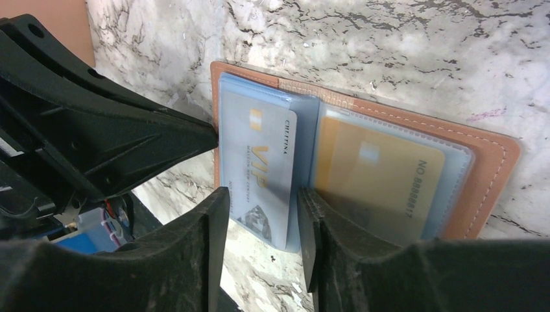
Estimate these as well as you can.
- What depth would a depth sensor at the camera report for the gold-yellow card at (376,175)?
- about 120 millimetres
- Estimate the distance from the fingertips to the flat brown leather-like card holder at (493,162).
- about 99 millimetres
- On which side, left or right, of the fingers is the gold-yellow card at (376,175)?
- right
